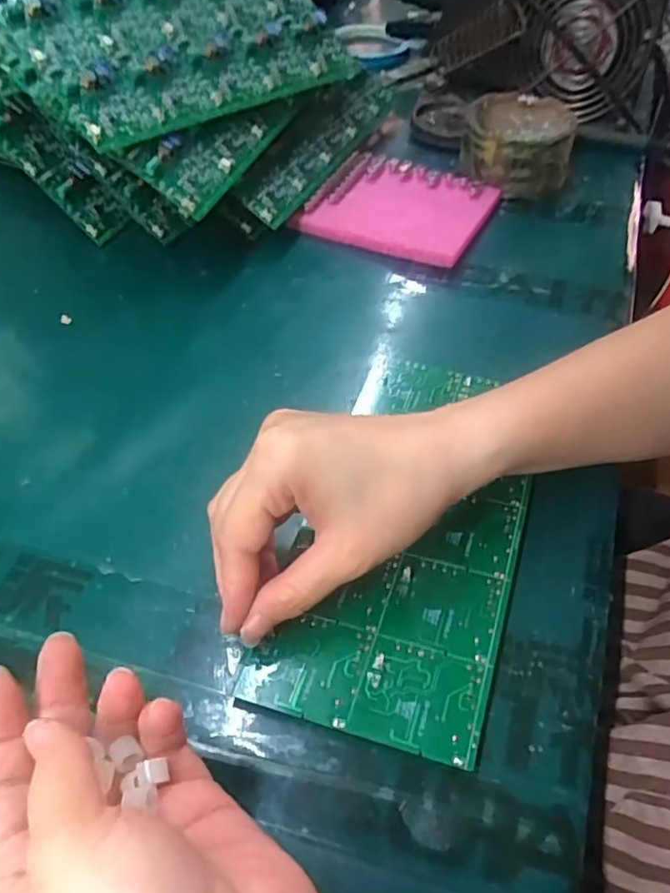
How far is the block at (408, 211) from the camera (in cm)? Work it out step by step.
Edge pixels: (299, 212), (463, 256)
Real span ≈ 13.5 cm
Apparent span = √((463 − 299)² + (256 − 212)²) = 170 px
Focal length ≈ 610 px
Depth = focal length × real span / apparent span = 610 × 13.5 / 170 = 48.4 cm
